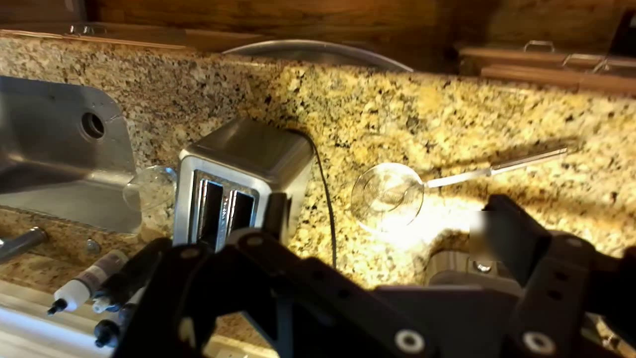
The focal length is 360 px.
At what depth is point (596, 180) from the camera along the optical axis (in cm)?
62.7

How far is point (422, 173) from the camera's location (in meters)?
0.697

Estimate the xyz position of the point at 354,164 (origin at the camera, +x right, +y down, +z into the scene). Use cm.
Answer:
(6.7, -3.0, 72.6)

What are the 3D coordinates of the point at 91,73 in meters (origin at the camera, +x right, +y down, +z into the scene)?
(-0.501, -0.233, 0.799)

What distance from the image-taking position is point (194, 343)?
0.086 m

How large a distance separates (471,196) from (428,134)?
5.81 inches

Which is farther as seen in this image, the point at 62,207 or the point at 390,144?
the point at 62,207

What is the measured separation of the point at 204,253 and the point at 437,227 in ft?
2.251

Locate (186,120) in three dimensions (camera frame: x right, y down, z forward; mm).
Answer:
(-287, -128, 780)

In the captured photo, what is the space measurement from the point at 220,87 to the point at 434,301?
0.711 metres

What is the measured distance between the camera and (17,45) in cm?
82.2

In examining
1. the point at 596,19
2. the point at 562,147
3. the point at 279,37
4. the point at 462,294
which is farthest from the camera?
the point at 279,37

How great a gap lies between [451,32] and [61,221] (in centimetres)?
152.1

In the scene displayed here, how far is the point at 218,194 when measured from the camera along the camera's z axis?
2.080 feet

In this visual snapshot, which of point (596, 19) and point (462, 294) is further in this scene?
point (596, 19)

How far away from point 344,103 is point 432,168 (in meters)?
0.206

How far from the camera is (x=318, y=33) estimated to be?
1.660 meters

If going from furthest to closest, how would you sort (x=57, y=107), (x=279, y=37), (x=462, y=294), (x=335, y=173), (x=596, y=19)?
(x=279, y=37), (x=596, y=19), (x=57, y=107), (x=335, y=173), (x=462, y=294)

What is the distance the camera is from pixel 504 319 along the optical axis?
0.087 metres

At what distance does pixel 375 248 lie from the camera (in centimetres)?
79.4

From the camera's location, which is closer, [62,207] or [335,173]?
[335,173]

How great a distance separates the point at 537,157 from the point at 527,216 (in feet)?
1.868

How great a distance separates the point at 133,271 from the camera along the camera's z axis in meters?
0.804
